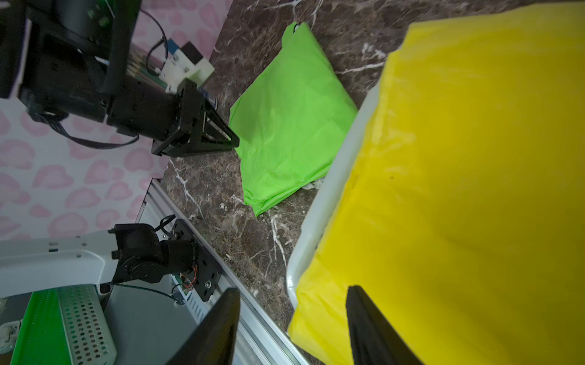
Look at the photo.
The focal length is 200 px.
Depth estimate for the spot at x=420, y=229, please.
139 millimetres
Give the 3D distance separating the spot at x=87, y=228 and the spot at x=420, y=229.
784 millimetres
Find the distance between the spot at x=523, y=247 and the camera.
115 millimetres
what depth is the spot at x=87, y=228 at
567 millimetres
